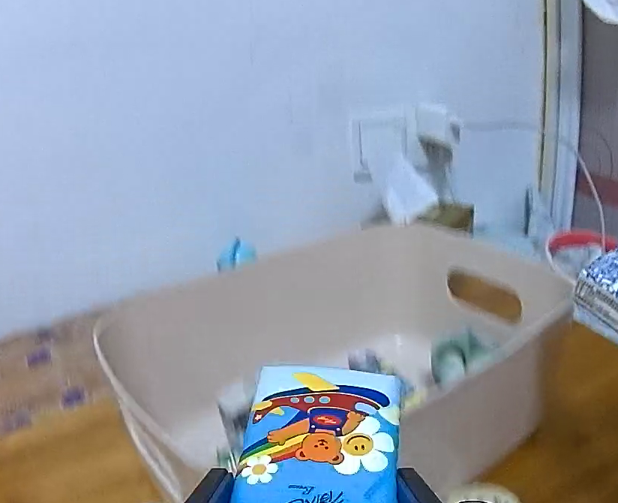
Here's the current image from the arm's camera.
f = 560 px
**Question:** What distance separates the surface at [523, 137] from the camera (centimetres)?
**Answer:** ~90.3 cm.

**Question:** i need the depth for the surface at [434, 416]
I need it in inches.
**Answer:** ~10.2 in.

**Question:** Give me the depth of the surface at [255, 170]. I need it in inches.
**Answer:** ~27.5 in.

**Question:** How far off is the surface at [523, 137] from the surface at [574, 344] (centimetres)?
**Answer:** ~50.7 cm.

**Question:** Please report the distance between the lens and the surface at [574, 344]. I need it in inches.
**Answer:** ~19.7 in.

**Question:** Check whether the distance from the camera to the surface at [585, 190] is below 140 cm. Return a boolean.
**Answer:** True

